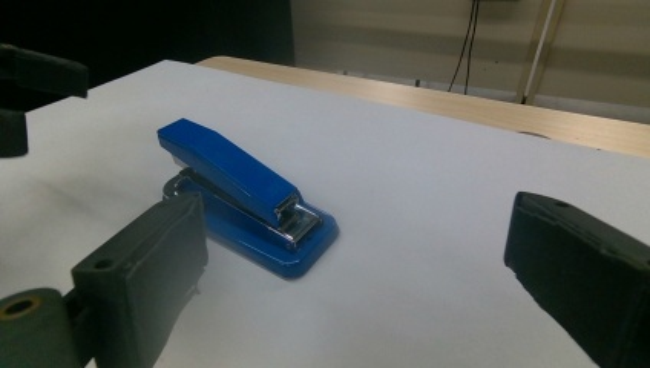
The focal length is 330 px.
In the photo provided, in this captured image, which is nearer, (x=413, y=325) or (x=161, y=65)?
(x=413, y=325)

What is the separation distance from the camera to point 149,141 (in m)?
0.34

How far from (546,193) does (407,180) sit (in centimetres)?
9.2

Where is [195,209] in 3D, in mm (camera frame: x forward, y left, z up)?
(85, 33, -7)

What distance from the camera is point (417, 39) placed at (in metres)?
1.32

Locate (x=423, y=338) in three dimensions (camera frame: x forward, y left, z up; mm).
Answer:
(156, -47, -73)

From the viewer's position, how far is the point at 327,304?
175 millimetres

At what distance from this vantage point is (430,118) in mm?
317

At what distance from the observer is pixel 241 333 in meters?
0.17

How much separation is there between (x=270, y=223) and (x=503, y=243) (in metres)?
0.14

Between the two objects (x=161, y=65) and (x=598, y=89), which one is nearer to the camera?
(x=161, y=65)

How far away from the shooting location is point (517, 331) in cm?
15.4

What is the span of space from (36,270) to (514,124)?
415 millimetres

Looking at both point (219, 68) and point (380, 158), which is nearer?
point (380, 158)

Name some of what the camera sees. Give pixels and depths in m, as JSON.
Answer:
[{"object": "stapler", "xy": [247, 193], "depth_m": 0.193}]

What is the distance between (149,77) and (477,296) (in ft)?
1.70

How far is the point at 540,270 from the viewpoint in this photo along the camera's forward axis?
8.1 cm

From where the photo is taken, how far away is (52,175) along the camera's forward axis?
30.3cm
